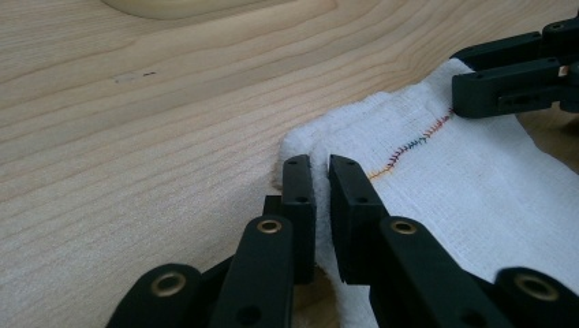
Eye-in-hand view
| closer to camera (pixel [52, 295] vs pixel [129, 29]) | pixel [52, 295] |
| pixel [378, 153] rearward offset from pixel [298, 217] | 44 millimetres |
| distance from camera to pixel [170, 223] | 99 millimetres |
